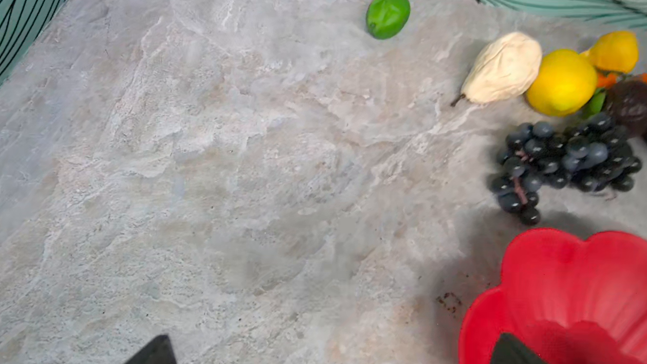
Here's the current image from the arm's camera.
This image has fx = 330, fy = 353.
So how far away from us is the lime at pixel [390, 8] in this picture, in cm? Around 41.4 cm.
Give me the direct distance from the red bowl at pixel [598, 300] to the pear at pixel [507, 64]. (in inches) I'd say 9.1 in.
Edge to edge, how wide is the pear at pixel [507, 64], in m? The pear at pixel [507, 64]: about 0.065 m.
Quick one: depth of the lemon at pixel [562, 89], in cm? Somewhere near 37.7 cm.
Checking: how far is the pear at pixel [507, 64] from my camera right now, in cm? 36.9 cm or so.
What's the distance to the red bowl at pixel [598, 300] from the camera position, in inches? Around 11.0 in.
